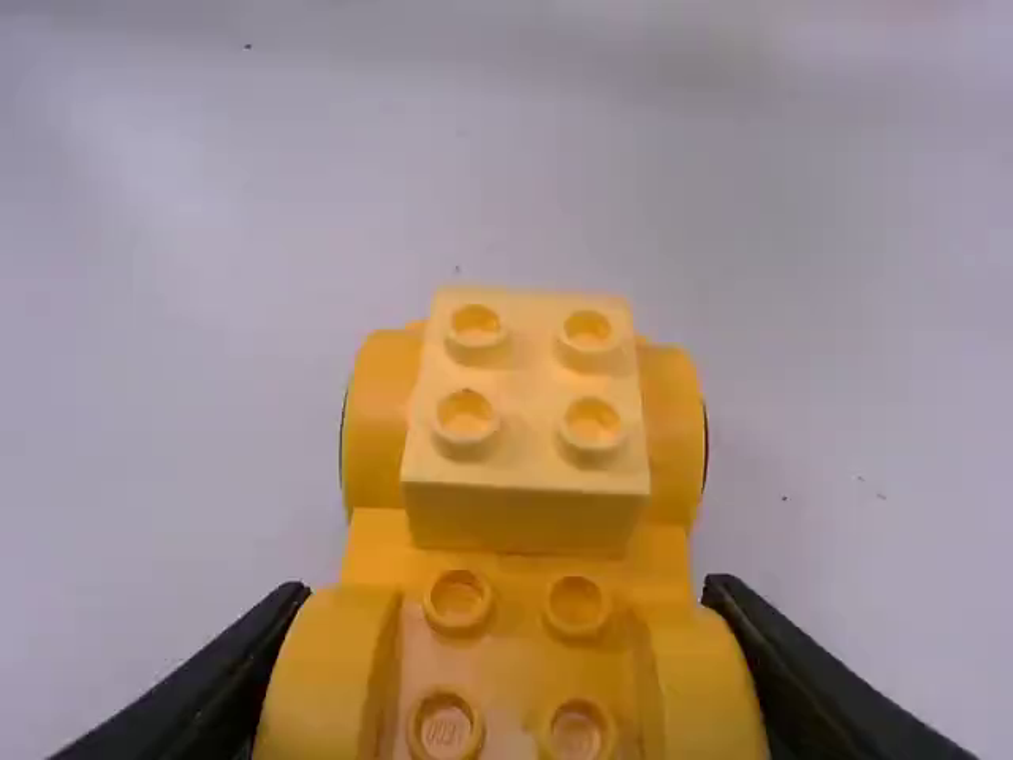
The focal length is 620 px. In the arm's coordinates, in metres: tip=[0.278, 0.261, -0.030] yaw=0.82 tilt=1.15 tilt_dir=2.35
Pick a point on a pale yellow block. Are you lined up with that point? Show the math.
Pale yellow block: at (523, 428)
Going straight down, the gripper lands at: (513, 614)
Gap right in the picture ≈ -0.001 m
Gap up in the picture ≈ 0.017 m
Picture right, in the arm's axes = (cos(yaw), sin(yaw)) = (cos(0.82), sin(0.82)) = (0.682, 0.731)
Picture up, in the arm's axes = (-sin(yaw), cos(yaw)) = (-0.731, 0.682)
Move = gap right × picture right + gap up × picture up = -0.001 × (0.682, 0.731) + 0.017 × (-0.731, 0.682) = (-0.013, 0.011) m
Goal = tip + move = (0.278, 0.261) + (-0.013, 0.011) = (0.265, 0.272) m
Distance to move = √((-0.013)² + 0.011²) = 0.017 m
Lined up (within 0.02 m)? 0.017 < 0.02, so yes
